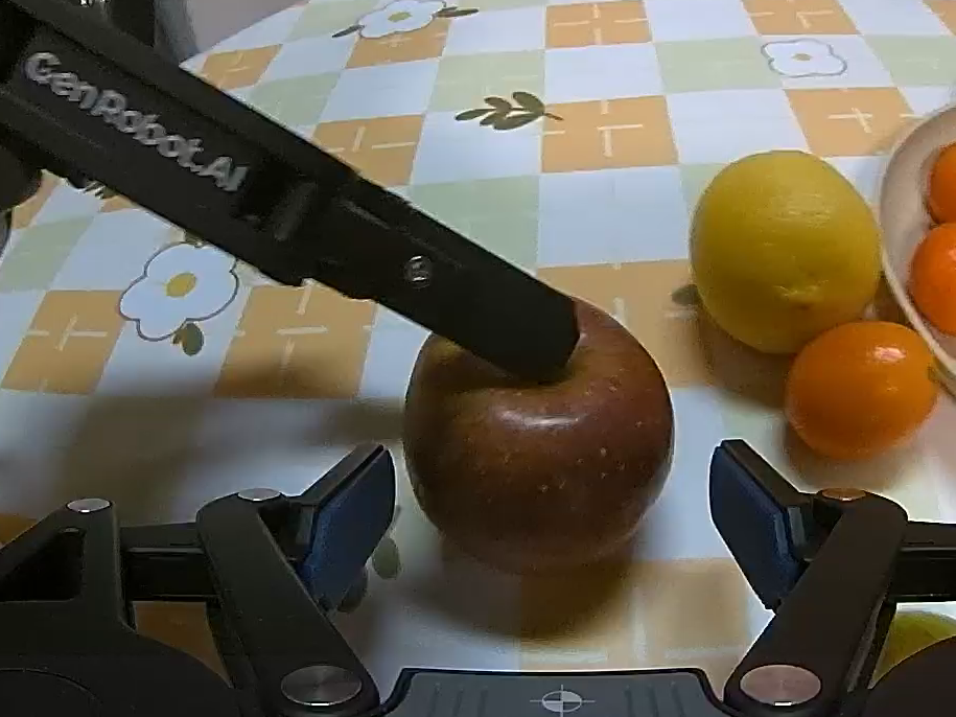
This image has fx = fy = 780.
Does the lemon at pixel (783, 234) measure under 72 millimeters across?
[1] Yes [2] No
1

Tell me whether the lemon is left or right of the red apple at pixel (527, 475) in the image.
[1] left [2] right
2

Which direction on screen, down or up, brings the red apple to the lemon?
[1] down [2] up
2

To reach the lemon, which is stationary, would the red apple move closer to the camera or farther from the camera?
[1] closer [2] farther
2

